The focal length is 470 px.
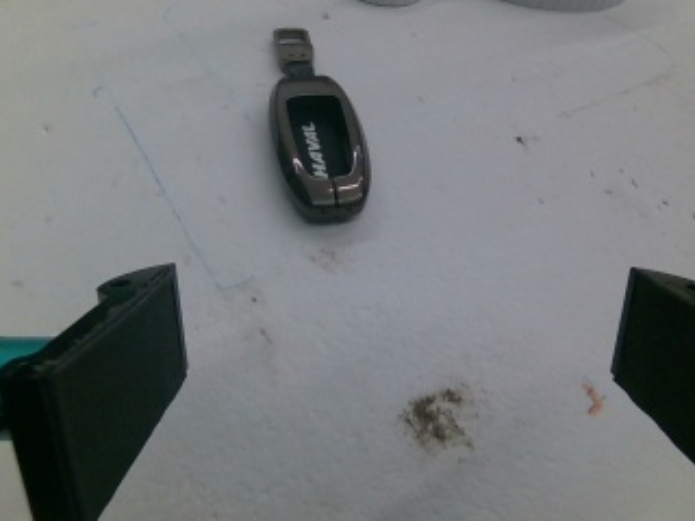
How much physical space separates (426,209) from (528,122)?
0.306ft

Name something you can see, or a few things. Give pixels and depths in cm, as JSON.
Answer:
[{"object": "dark car key fob", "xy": [318, 144], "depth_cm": 20.6}]

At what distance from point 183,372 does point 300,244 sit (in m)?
0.100

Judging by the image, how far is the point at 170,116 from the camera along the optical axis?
23.2cm

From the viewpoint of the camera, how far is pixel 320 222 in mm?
198

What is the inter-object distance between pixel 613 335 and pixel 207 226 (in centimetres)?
16.3

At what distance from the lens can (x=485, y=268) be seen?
190 millimetres

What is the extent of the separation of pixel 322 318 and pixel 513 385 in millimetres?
70

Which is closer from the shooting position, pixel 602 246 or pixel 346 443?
pixel 346 443

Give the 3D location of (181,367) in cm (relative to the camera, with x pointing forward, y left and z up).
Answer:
(9.5, 3.3, -2.2)

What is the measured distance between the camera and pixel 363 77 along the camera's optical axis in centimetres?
26.7

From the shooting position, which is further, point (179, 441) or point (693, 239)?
point (693, 239)

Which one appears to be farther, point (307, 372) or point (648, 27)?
point (648, 27)

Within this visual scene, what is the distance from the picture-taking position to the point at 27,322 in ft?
0.525

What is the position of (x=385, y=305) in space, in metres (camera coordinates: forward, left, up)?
(0.176, -0.014, -0.017)

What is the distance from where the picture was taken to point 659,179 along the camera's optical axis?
233mm

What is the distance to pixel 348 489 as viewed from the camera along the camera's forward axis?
13.6 cm

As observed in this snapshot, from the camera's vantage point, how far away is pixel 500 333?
17.2cm
